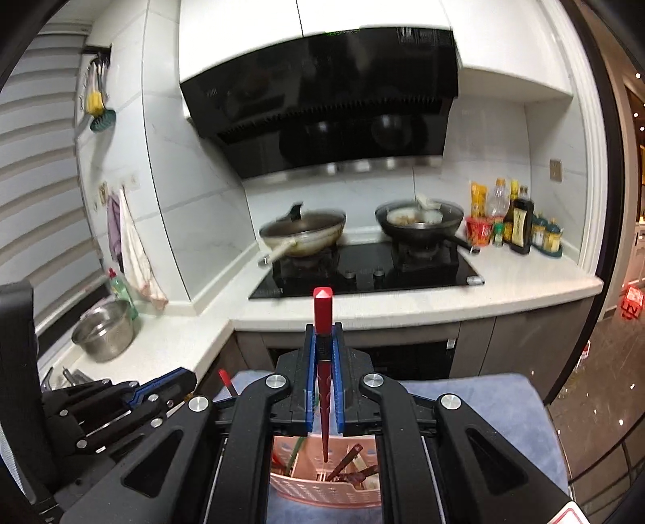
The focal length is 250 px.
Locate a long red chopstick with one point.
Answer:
(323, 310)

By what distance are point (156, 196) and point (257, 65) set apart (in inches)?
19.63

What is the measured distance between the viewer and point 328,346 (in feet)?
0.377

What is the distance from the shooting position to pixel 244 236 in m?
1.127

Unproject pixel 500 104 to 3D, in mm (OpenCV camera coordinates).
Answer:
(832, -784, 748)

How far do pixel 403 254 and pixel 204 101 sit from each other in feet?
2.937

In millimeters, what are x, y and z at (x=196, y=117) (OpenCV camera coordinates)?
(-448, -539, 676)

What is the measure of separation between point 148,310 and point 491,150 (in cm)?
161.8

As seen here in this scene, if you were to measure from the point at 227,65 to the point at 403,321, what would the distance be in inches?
36.56

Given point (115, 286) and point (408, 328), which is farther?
point (115, 286)

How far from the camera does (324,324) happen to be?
0.116 metres

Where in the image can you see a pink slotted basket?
(323,490)

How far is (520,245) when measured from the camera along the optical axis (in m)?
0.757

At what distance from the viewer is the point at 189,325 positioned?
69.9cm

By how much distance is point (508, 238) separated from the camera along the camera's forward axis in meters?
0.834

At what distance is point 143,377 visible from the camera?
48.7 cm

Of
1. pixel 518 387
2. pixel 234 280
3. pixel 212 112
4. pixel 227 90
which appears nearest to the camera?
pixel 518 387

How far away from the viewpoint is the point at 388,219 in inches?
32.92

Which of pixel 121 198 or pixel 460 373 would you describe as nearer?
pixel 121 198
